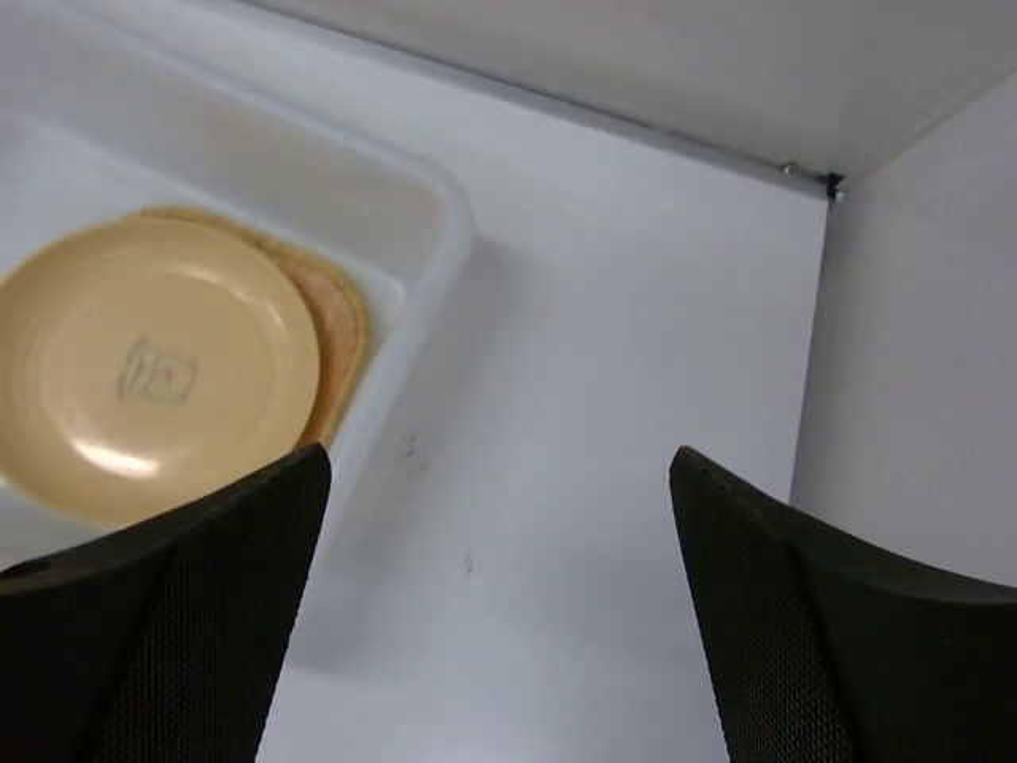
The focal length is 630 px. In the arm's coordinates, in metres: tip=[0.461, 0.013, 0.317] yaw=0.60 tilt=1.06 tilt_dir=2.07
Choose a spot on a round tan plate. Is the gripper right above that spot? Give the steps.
Round tan plate: at (161, 345)
Where the gripper would land: (447, 480)
Gap right in the picture: about -0.184 m
Gap up in the picture: about 0.082 m
Picture right, in the arm's axes = (cos(yaw), sin(yaw)) = (cos(0.60), sin(0.60)) = (0.825, 0.565)
Picture up, in the arm's axes = (-sin(yaw), cos(yaw)) = (-0.565, 0.825)
Move = gap right * picture right + gap up * picture up = -0.184 * (0.825, 0.565) + 0.082 * (-0.565, 0.825) = (-0.198, -0.036) m
Target = tip + move = (0.461, 0.013) + (-0.198, -0.036) = (0.263, -0.023) m
Length of the move = sqrt((-0.198)^2 + (-0.036)^2) = 0.201 m
Lined up (within 0.02 m)? 0.201 >= 0.02, so no
